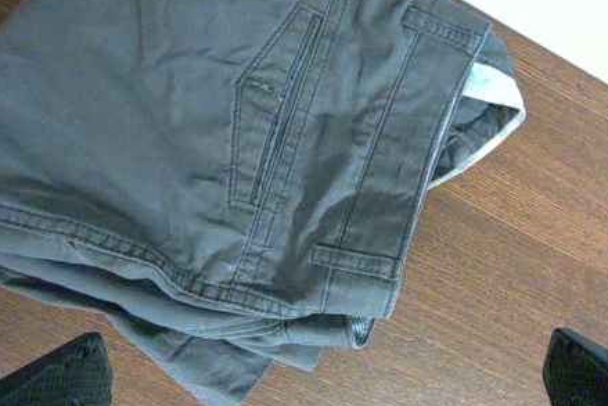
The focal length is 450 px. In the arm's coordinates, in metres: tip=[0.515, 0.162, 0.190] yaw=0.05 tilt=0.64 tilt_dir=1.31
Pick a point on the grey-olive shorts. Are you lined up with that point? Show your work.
Grey-olive shorts: at (213, 110)
Where the gripper would land, going straight down: (266, 300)
Gap right in the image ≈ -0.034 m
Gap up in the image ≈ 0.106 m
Image right, in the arm's axes = (cos(yaw), sin(yaw)) = (cos(0.05), sin(0.05)) = (0.999, 0.050)
Image up, in the arm's axes = (-sin(yaw), cos(yaw)) = (-0.050, 0.999)
Move = gap right × image right + gap up × image up = -0.034 × (0.999, 0.050) + 0.106 × (-0.050, 0.999) = (-0.039, 0.104) m
New position = tip + move = (0.515, 0.162) + (-0.039, 0.104) = (0.476, 0.266) m
Length of the move = √((-0.039)² + 0.104²) = 0.111 m
Lined up (within 0.02 m)? 0.111 ≥ 0.02, so no
